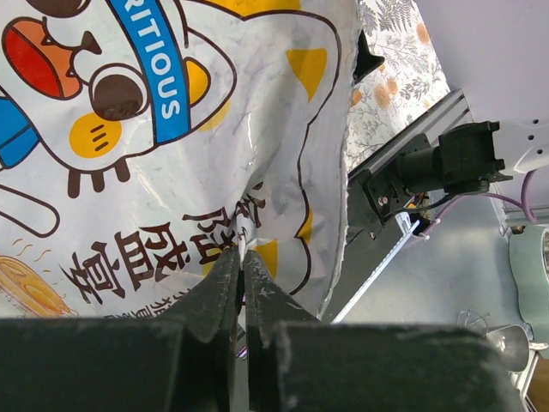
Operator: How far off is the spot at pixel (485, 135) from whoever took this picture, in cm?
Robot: 46.9
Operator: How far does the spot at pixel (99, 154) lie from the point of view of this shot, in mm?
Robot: 148
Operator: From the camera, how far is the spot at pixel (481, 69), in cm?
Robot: 74.7
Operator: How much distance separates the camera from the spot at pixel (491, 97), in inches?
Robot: 29.9
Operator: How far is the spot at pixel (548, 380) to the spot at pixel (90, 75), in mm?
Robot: 3188
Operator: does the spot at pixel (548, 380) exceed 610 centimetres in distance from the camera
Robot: no
